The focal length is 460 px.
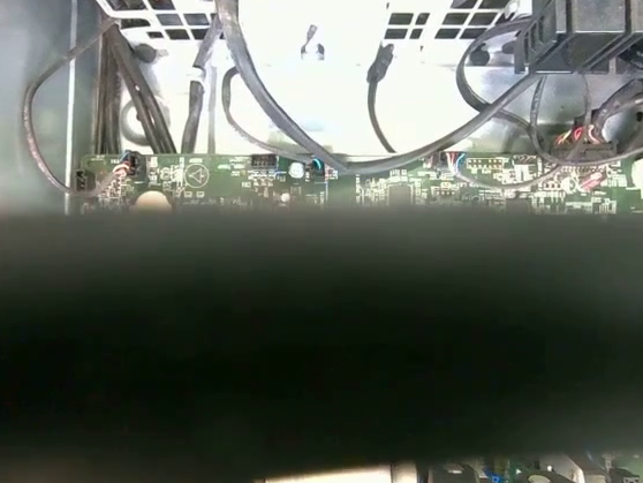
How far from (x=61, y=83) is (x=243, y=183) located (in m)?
0.098

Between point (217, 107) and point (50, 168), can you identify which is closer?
point (50, 168)

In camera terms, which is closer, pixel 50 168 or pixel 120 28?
pixel 50 168

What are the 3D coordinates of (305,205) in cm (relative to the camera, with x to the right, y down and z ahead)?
(-0.8, -1.8, 22.8)

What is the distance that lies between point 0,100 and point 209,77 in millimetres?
105

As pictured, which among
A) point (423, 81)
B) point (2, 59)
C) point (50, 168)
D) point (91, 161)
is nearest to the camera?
point (2, 59)

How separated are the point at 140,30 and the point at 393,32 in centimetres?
12.9

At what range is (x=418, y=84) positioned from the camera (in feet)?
0.816

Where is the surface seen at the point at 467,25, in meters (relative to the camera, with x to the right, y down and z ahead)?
(0.072, -0.106, 0.231)

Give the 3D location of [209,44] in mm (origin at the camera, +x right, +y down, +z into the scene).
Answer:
(-57, -101, 234)

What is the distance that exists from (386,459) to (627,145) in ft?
0.639

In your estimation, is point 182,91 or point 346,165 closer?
point 346,165

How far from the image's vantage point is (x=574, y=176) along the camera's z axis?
9.17 inches

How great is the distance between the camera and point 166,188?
0.228 metres

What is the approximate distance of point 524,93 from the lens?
0.231 metres

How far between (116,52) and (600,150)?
0.251 metres

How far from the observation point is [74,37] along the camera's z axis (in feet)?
0.742

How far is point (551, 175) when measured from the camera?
0.763ft

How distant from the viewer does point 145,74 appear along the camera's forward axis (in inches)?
9.82

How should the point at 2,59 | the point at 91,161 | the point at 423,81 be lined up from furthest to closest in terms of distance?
1. the point at 423,81
2. the point at 91,161
3. the point at 2,59

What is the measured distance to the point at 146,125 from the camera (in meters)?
0.241

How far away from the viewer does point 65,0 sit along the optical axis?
0.722 feet

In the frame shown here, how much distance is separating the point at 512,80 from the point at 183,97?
17.8 centimetres
